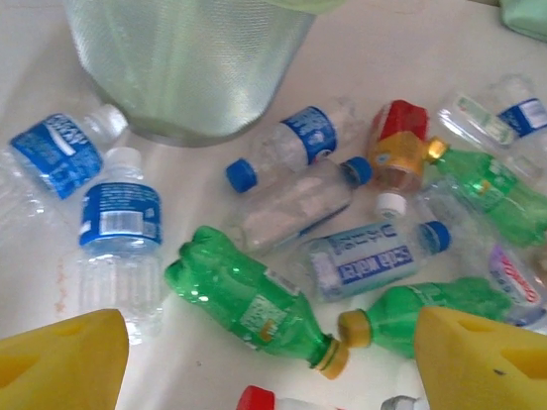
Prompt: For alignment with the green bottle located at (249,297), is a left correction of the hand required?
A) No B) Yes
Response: B)

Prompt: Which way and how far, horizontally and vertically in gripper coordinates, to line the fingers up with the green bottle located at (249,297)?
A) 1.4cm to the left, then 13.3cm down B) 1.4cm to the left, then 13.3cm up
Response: A)

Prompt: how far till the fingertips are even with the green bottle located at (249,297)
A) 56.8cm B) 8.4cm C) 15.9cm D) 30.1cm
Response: C)

